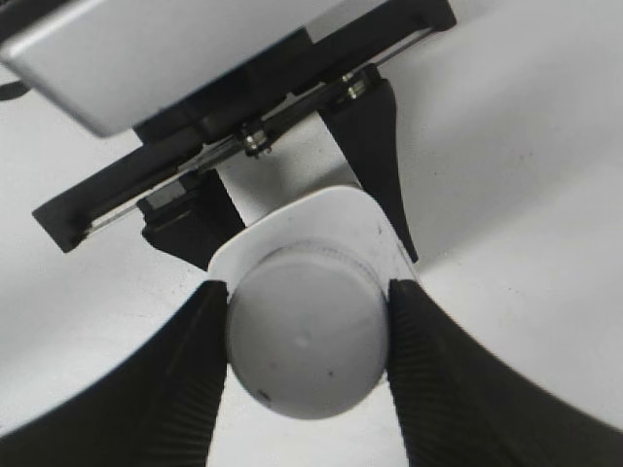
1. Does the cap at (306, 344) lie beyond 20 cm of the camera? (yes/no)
no
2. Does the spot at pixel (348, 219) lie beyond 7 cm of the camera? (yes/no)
yes
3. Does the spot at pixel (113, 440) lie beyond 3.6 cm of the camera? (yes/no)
yes
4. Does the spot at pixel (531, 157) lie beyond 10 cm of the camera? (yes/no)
yes
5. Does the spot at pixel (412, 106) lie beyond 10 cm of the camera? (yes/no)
yes
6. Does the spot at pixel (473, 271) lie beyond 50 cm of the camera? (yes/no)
no
